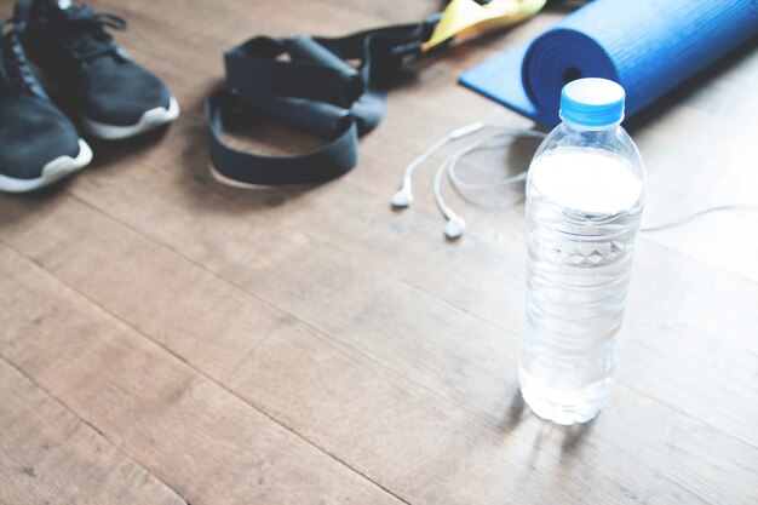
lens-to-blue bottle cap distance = 70 cm.
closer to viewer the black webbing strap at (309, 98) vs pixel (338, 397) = Pixel (338, 397).
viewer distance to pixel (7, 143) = 100 cm.
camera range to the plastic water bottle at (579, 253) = 77 cm.
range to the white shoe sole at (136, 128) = 104 cm.
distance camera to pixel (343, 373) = 84 cm.
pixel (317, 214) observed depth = 96 cm.
